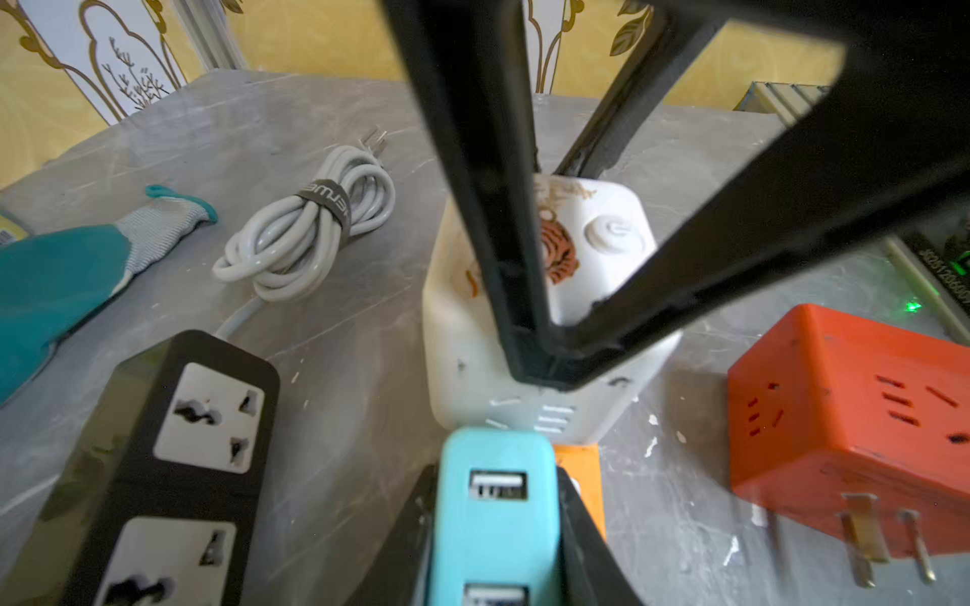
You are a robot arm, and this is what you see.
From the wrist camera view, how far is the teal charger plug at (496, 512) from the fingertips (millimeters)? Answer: 25
